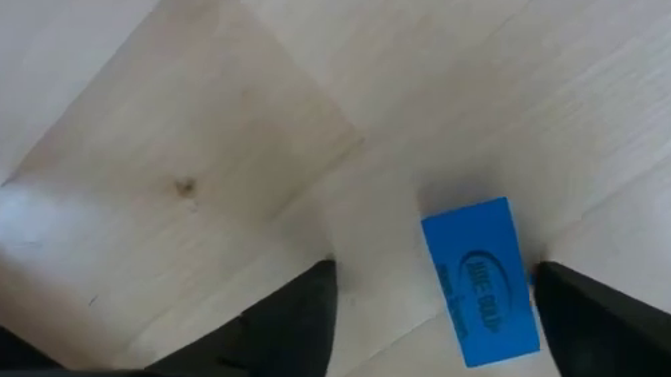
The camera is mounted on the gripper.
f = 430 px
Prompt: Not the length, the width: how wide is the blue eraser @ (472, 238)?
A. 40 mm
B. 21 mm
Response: B. 21 mm

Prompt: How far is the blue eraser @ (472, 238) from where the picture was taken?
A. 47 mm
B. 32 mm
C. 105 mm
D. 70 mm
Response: C. 105 mm

